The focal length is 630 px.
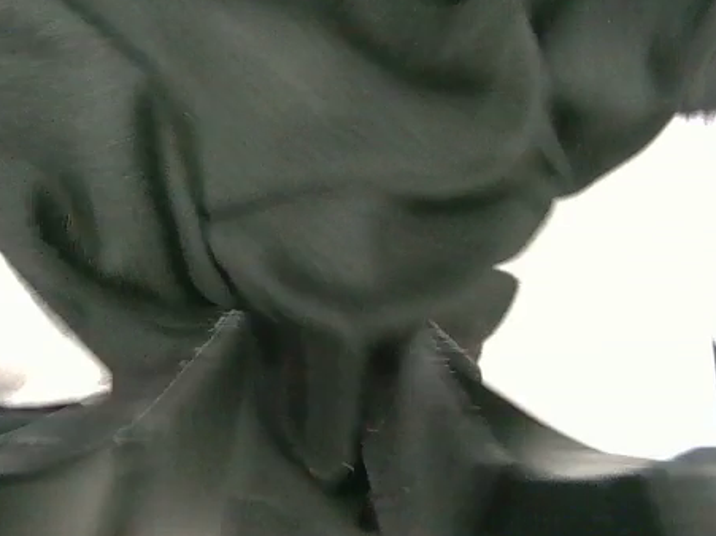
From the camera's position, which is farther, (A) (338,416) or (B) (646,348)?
(B) (646,348)

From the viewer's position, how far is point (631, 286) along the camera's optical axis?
1.187ft

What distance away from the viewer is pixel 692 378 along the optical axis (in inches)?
13.29

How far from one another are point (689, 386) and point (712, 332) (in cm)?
3.5

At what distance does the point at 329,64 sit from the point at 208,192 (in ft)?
0.122

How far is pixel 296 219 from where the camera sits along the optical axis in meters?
0.136

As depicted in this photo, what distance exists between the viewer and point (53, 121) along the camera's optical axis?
128 millimetres

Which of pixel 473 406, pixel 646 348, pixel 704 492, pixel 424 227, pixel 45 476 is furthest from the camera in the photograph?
pixel 646 348

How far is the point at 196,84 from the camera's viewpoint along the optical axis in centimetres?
12.7

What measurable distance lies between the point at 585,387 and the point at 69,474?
0.318 meters

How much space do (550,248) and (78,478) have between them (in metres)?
0.344

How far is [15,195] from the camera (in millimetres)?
135

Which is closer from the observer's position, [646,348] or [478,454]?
[478,454]

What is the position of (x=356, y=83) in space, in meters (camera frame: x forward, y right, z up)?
(0.129, 0.000, 0.038)

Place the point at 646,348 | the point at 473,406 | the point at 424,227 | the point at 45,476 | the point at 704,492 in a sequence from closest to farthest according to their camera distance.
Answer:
the point at 704,492 → the point at 45,476 → the point at 473,406 → the point at 424,227 → the point at 646,348

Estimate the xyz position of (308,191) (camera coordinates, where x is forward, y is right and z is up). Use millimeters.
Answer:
(135, -11, 17)

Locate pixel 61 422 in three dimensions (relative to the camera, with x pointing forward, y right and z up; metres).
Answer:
(0.084, -0.040, -0.021)

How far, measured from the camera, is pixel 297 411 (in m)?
0.152

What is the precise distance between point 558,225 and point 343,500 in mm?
260

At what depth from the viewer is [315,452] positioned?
157mm

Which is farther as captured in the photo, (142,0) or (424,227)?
(424,227)

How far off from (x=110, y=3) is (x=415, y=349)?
0.091 m

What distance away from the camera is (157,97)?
0.127m
